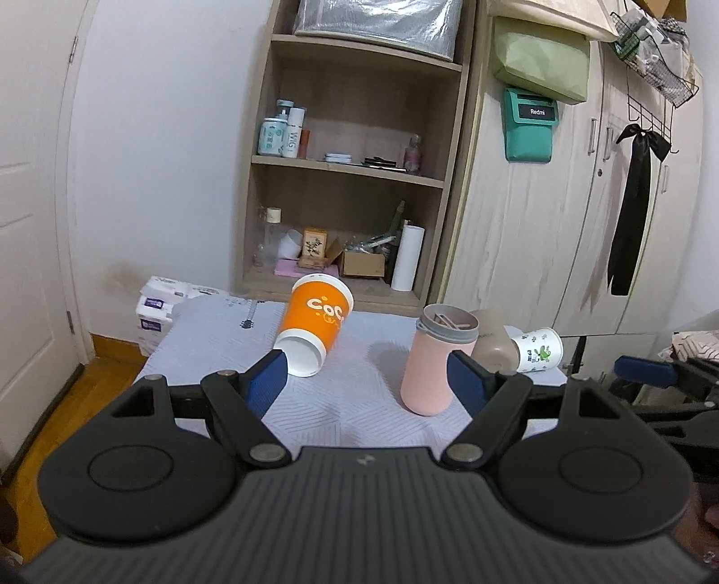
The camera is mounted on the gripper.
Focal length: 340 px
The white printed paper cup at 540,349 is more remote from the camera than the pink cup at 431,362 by 4.6 in.
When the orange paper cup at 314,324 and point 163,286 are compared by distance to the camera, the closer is the orange paper cup at 314,324.
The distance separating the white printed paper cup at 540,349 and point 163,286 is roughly 39.6 in.
